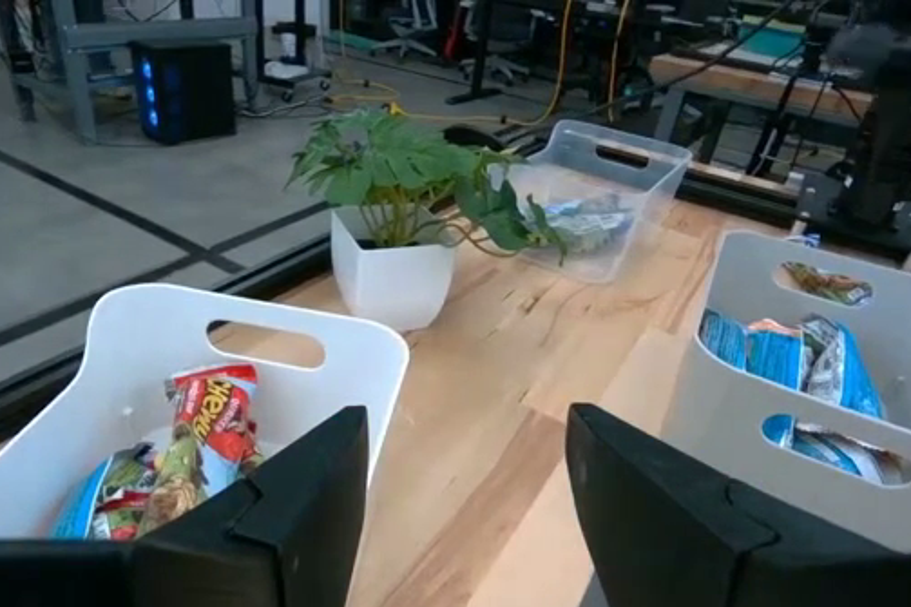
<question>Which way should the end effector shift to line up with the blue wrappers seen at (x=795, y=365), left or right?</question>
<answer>right</answer>
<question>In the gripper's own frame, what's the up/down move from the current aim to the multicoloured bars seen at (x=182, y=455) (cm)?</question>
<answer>6.5 cm down</answer>
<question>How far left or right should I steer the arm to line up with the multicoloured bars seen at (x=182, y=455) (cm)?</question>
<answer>10.1 cm to the left</answer>
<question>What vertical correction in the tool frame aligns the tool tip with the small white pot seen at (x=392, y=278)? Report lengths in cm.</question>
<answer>3.8 cm down</answer>
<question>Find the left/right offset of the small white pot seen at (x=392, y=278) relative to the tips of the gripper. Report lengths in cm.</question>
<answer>2.8 cm to the left</answer>
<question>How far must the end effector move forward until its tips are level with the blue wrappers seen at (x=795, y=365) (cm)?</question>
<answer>around 20.8 cm</answer>
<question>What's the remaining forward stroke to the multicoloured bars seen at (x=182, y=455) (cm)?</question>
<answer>around 9.7 cm</answer>
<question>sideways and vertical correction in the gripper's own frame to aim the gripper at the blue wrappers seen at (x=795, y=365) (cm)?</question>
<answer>20.2 cm to the right, then 7.5 cm down</answer>
